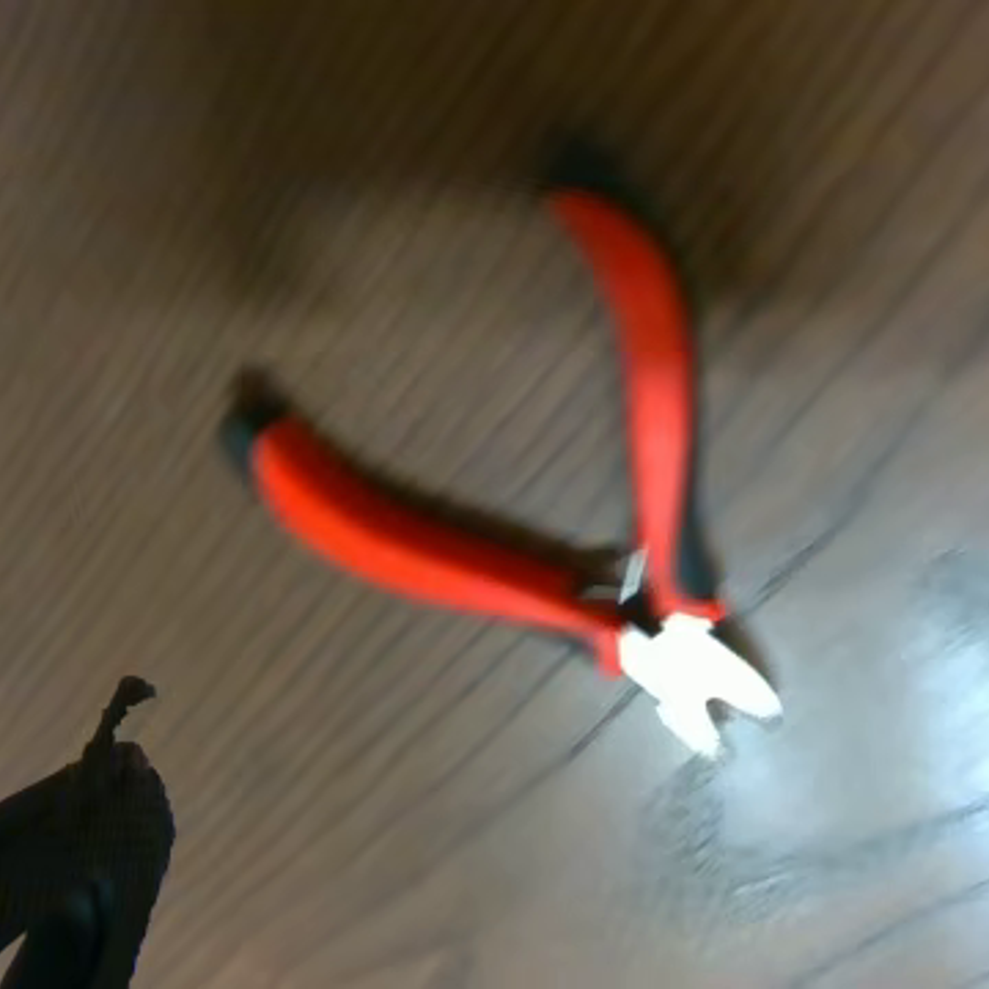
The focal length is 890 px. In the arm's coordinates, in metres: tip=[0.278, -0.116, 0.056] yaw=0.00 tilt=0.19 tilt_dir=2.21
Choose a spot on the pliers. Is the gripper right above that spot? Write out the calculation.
Pliers: pixel (644, 627)
Going straight down, the gripper lands at: (630, 585)
Error right in the image ≈ 0.003 m
Error up in the image ≈ -0.007 m
Image right, in the arm's axes = (cos(yaw), sin(yaw)) = (cos(0.00), sin(0.00)) = (1.000, 0.000)
Image up, in the arm's axes = (-sin(yaw), cos(yaw)) = (0.000, 1.000)
Move = error right × image right + error up × image up = 0.003 × (1.000, 0.000) + (-0.007) × (0.000, 1.000) = (0.003, -0.007) m
Goal = tip + move = (0.278, -0.116) + (0.003, -0.007) = (0.281, -0.123) m
Length of the move = √(0.003² + (-0.007)²) = 0.008 m
Lined up (within 0.02 m)? 0.008 < 0.02, so yes
